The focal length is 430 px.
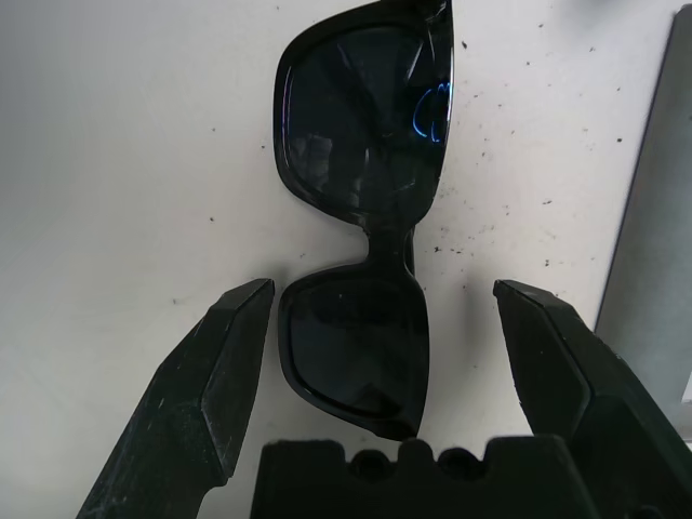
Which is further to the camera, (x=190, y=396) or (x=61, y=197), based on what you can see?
(x=61, y=197)

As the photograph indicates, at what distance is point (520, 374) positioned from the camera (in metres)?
0.109

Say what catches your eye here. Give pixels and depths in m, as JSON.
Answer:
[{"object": "black sunglasses", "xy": [364, 224], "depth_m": 0.133}]

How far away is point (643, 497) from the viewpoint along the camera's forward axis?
0.221ft

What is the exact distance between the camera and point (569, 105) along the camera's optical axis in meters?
0.141

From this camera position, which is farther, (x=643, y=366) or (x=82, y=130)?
(x=643, y=366)

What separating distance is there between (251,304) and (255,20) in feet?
0.265

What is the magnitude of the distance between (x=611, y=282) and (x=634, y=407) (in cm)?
10.9

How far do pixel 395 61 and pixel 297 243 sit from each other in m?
0.064

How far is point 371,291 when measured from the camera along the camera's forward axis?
140mm

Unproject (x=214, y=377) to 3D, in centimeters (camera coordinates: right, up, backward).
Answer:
(-2.4, -2.3, -8.1)

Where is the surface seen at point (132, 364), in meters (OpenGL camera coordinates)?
(-0.074, -0.039, -0.150)

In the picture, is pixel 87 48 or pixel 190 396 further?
pixel 87 48

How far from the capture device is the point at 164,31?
0.390ft

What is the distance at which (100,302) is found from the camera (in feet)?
0.464

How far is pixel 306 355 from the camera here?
0.153 metres

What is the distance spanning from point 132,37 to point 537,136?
0.129 m

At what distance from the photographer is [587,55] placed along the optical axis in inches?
5.40
